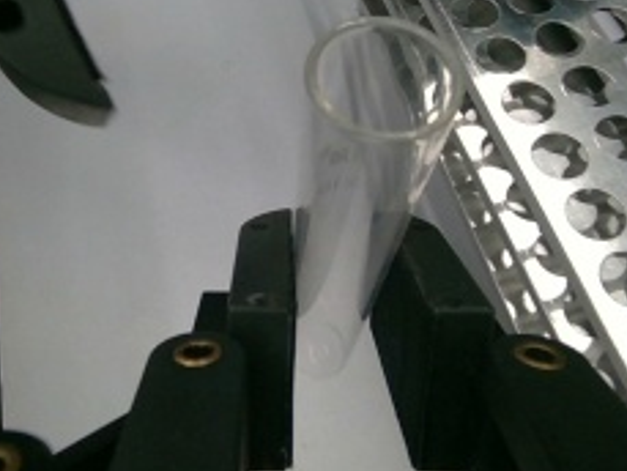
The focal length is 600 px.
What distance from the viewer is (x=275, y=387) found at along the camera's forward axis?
75 millimetres

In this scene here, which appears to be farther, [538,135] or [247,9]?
[247,9]

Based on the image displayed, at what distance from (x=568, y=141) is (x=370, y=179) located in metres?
0.168

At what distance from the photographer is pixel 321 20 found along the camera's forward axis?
12.98 inches

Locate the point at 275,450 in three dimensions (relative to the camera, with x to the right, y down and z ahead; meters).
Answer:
(-0.005, 0.028, 0.078)

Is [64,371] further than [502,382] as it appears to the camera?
Yes

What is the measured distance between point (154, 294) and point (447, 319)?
21.1cm

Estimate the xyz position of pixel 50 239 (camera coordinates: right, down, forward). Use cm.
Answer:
(-12.4, 0.2, 27.4)

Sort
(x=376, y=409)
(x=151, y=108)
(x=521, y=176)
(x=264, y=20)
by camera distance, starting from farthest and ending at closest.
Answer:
(x=264, y=20) → (x=151, y=108) → (x=376, y=409) → (x=521, y=176)

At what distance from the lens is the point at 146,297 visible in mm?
262

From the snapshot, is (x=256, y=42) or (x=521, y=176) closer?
(x=521, y=176)

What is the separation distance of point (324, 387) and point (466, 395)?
0.581 feet

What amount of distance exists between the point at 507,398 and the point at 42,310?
242 millimetres

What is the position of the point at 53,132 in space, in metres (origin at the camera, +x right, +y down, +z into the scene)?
(-0.135, -0.053, 0.298)

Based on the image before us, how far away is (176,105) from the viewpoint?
0.306m

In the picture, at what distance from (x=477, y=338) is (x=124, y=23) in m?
0.316

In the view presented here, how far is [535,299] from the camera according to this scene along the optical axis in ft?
0.718

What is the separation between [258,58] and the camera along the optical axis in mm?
318

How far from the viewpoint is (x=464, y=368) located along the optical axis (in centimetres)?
7.5

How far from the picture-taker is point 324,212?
0.073 metres

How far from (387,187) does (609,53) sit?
0.198m

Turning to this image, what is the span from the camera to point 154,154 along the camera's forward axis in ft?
0.961

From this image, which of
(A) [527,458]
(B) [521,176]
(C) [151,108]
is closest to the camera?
(A) [527,458]
